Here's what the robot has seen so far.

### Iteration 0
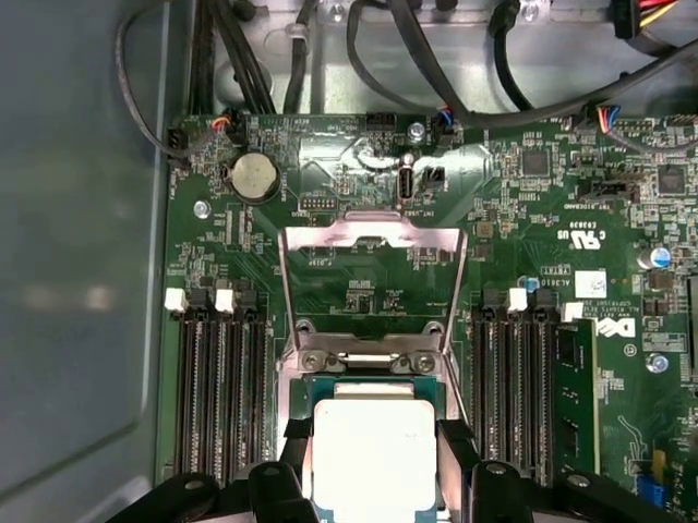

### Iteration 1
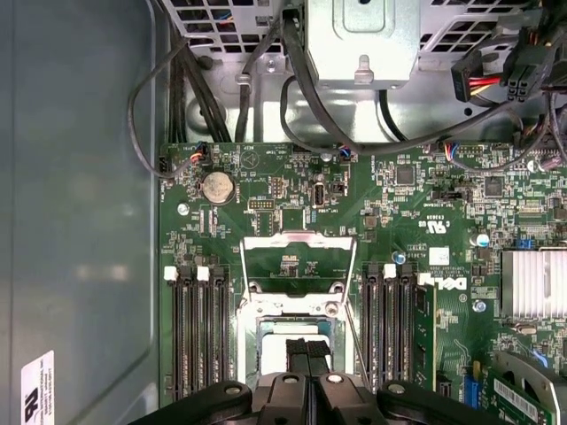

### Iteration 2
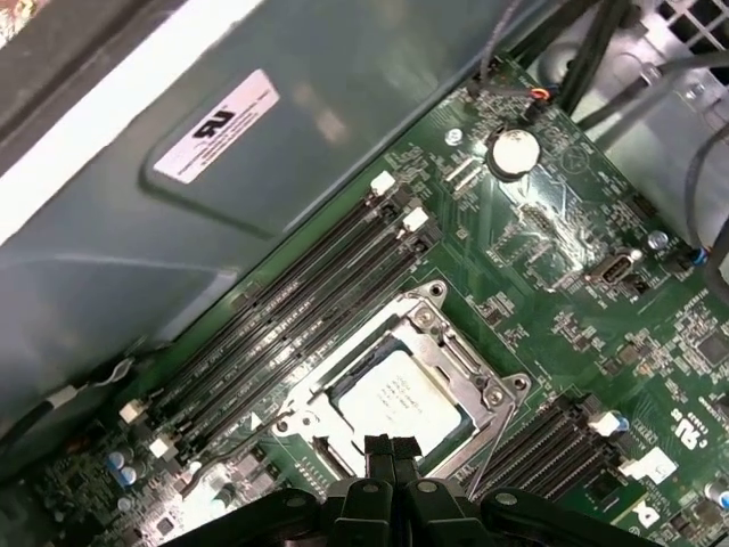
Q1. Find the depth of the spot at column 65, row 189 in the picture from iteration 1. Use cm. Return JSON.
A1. {"result_cm": 14.0}

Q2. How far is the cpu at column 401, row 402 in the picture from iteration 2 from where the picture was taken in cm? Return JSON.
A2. {"result_cm": 19.5}

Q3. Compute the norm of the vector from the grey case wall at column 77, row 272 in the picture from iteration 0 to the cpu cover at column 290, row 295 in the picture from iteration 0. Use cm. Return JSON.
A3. {"result_cm": 7.8}

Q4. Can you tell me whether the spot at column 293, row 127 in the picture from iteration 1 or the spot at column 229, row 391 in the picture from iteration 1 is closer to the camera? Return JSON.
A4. {"result": "spot at column 229, row 391 in the picture from iteration 1"}

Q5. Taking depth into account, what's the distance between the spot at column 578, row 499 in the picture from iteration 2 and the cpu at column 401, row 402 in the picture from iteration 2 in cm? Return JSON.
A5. {"result_cm": 8.4}

